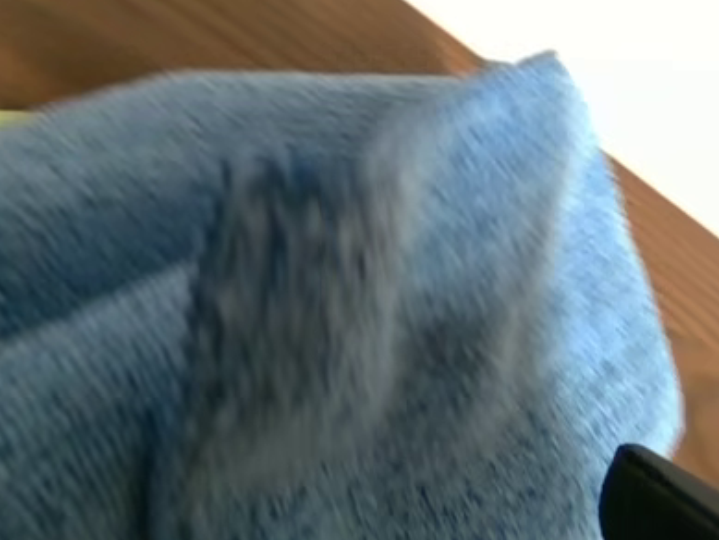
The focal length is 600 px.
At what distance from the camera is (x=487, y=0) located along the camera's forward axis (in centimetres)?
26.2

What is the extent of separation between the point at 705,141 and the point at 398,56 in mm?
187

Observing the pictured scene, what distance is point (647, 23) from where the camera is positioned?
0.26m

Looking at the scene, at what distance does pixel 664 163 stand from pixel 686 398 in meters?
0.13

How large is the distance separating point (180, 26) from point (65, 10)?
0.110 ft

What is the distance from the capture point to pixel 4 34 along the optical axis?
6.10 inches

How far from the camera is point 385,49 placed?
0.746 ft

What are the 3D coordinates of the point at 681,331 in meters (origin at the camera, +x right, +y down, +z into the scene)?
(0.164, 0.031, 0.317)

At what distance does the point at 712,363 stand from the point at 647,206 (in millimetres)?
94

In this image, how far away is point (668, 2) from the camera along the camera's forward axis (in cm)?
24.9

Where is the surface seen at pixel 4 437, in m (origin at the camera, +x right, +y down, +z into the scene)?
(-0.045, 0.021, 0.074)

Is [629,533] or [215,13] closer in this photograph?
[629,533]

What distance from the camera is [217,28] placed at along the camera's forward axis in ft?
0.62

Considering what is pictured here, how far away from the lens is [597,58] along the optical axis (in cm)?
28.4

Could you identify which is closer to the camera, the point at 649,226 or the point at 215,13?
the point at 215,13

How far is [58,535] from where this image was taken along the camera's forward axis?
7.5 cm

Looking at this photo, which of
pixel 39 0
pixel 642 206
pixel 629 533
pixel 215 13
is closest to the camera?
pixel 629 533
